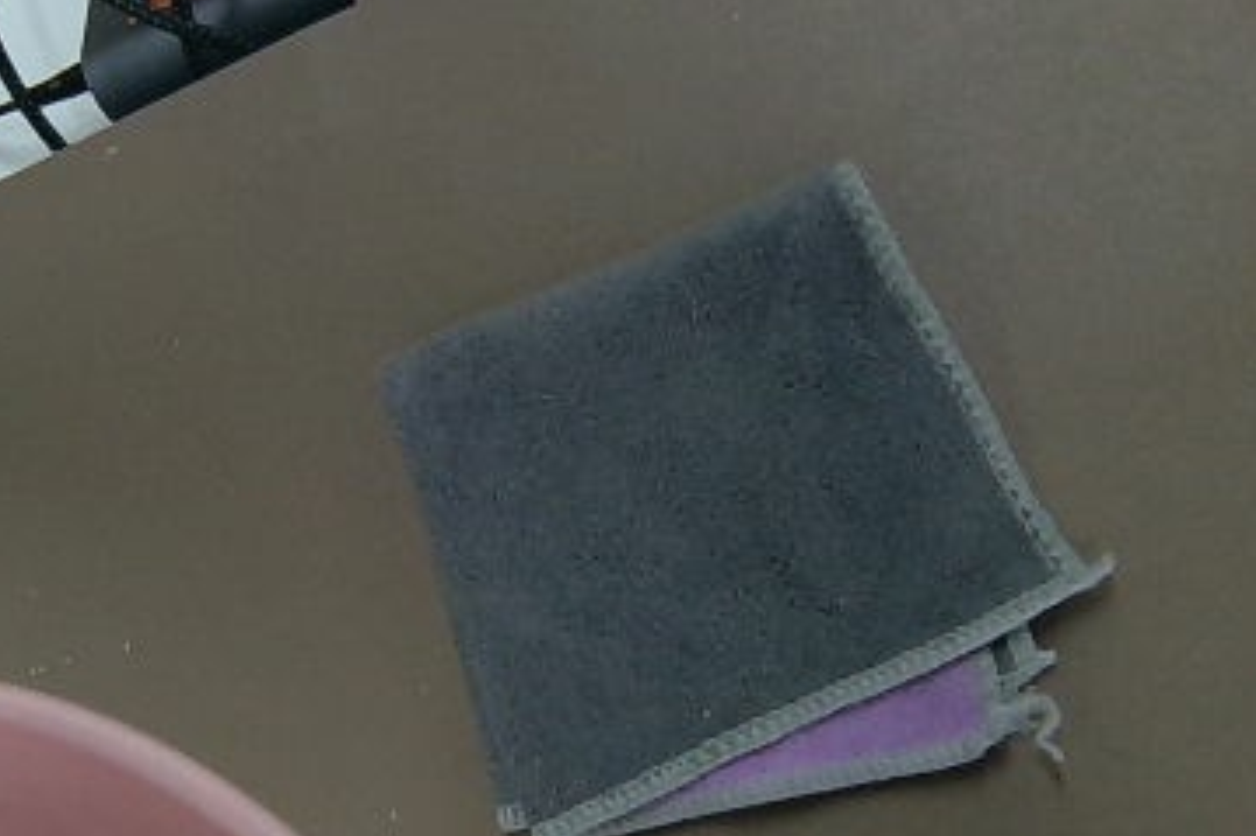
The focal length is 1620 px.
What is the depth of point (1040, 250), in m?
0.347
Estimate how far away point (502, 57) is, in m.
0.397
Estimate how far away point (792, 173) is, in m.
0.368
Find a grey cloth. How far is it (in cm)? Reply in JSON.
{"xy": [725, 491], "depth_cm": 35.6}
